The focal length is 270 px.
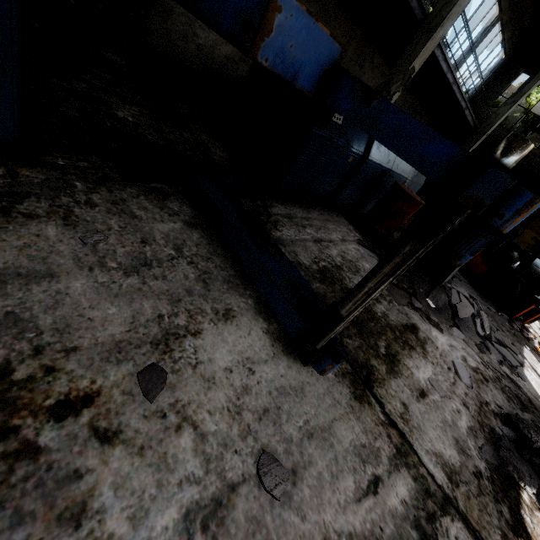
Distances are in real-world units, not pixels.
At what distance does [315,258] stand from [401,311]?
141 cm

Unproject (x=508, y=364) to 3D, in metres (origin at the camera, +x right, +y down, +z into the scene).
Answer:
(3.86, 1.52, 4.37)

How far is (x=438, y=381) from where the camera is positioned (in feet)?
9.56

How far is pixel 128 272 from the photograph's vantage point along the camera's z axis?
1824 millimetres

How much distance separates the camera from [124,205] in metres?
2.25

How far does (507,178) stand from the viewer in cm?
108

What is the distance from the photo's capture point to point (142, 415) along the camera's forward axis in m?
1.31

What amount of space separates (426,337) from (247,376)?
278cm

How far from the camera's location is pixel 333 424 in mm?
1847

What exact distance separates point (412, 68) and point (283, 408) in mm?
9427

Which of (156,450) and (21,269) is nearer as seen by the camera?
(156,450)

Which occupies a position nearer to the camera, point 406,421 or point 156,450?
point 156,450

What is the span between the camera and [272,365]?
1.92 metres

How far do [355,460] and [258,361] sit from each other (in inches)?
34.6

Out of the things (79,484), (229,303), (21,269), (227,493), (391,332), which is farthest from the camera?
(391,332)

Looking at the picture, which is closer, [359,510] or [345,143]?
[359,510]

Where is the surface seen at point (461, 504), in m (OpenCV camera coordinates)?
(1.38, 1.69, 1.95)

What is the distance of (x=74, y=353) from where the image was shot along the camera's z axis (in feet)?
4.40

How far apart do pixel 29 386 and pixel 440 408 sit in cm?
316

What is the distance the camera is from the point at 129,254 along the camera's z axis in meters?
1.93

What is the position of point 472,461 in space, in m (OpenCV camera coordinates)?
(1.75, 1.65, 2.33)

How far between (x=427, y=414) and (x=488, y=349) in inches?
111

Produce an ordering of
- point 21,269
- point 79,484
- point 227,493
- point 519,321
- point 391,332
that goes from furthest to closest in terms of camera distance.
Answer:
1. point 519,321
2. point 391,332
3. point 21,269
4. point 227,493
5. point 79,484
